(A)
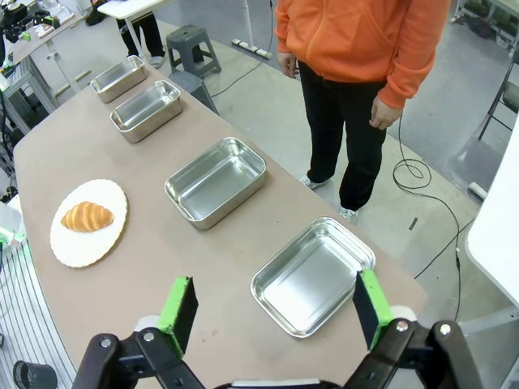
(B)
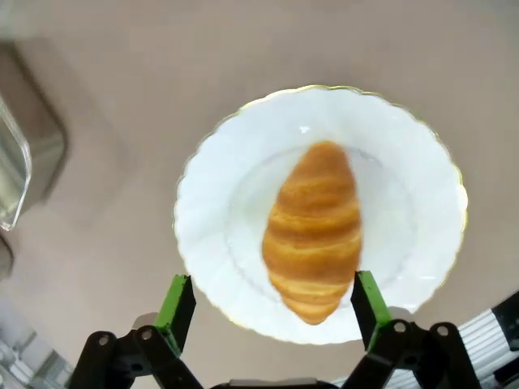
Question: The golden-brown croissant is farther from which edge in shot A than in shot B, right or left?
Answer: Right.

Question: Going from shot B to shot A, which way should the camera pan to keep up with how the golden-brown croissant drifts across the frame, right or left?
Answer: Left.

